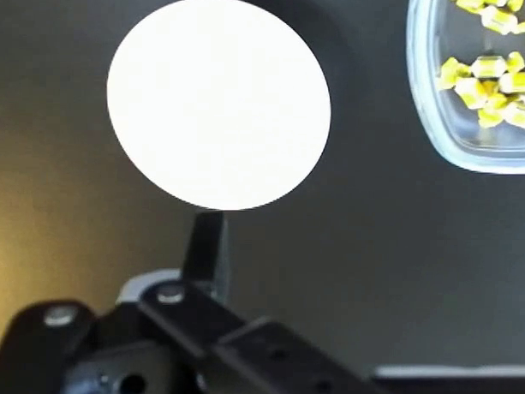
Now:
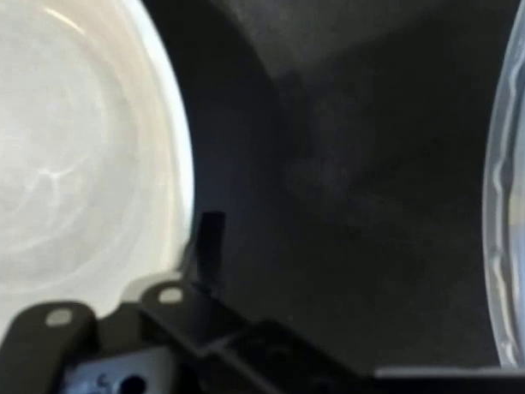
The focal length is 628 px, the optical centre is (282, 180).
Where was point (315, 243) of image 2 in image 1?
[352, 102]
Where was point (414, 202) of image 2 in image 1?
[391, 79]
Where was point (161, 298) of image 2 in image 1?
on the gripper
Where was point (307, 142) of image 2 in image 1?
[342, 61]
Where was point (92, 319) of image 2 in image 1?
on the gripper
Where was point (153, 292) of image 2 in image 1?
on the gripper
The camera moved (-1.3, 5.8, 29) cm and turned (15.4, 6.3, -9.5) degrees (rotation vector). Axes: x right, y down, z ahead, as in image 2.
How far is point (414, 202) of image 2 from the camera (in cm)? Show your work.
Match in image 1: (391, 79)
Lens distortion: small
Without the rotation = (391, 79) rotated by (-15.4, -6.3, 9.5) degrees = (322, 262)
Shift in x = 322 - 414 = -92 px
Pixels from centre = 322 - 282 = 40 px
Depth = (focal length * move right - pixels from centre * move ahead) / shift = (628 * (-1.3) - 40 * 29) / (-92) = (-816.4 - 1160) / (-92) = -1976.4 / (-92) = 21.5 cm
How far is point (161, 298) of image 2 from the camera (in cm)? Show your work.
Match in image 1: it moves with the camera, so can't triangulate
Estimated depth ~ 11.6 cm
